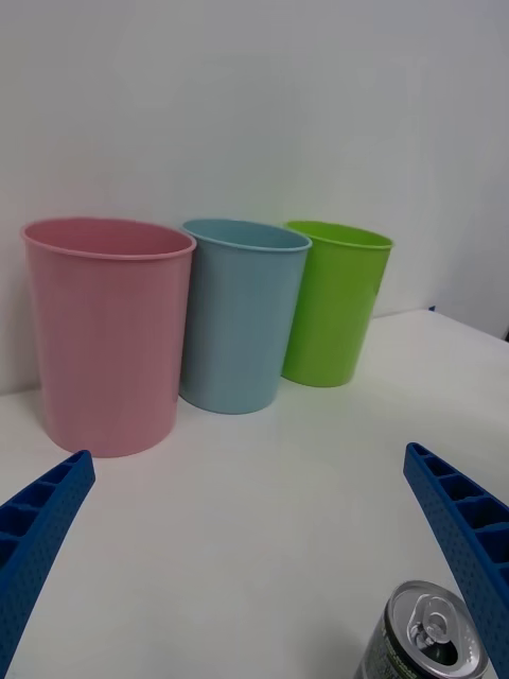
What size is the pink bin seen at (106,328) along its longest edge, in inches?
Roughly 10.7 in.
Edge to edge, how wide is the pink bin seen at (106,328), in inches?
Roughly 5.7 in.
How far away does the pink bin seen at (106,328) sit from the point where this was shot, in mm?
Roughly 383 mm.
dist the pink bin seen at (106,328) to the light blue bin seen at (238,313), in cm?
Roughly 16.0 cm.
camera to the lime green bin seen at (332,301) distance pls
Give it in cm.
Roughly 58.4 cm.
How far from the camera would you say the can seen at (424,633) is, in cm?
Roughly 22.2 cm.
